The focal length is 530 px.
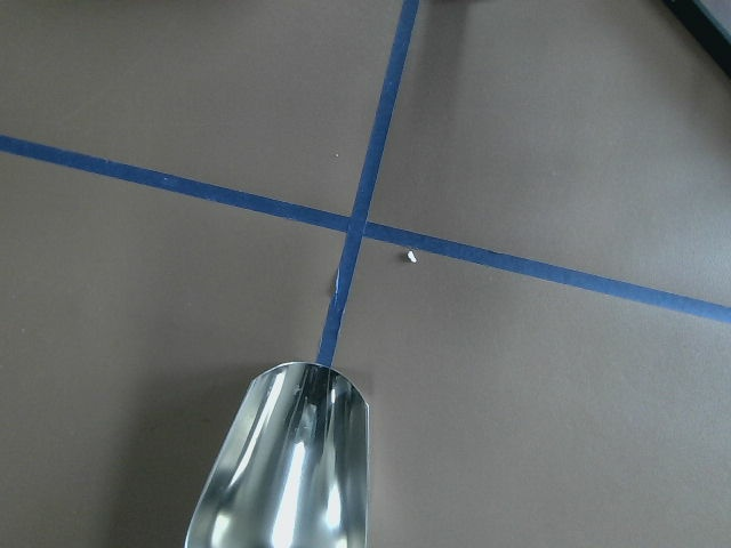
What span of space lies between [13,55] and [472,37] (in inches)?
11.48

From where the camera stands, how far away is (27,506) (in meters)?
0.320

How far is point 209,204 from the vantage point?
33.1 centimetres

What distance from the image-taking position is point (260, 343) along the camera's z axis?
1.076 ft

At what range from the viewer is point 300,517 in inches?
11.92

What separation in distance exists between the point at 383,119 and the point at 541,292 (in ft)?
0.489

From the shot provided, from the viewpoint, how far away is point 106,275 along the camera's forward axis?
1.074 ft

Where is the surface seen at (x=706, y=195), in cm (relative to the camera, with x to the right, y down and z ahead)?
(21.9, -4.9, 33.9)

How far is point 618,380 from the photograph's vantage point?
33.3cm

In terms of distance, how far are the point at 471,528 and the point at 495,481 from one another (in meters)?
0.032

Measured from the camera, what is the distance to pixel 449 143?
13.24 inches

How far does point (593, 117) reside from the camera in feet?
1.114

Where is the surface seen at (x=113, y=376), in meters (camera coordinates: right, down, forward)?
(-0.156, 0.064, 0.325)

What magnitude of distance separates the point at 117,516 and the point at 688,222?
1.318 feet

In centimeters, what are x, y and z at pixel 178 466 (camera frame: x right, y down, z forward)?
(-11.5, 11.9, 32.3)

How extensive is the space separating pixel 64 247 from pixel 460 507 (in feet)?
0.964

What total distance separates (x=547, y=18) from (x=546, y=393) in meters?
0.241

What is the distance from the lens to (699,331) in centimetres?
33.5
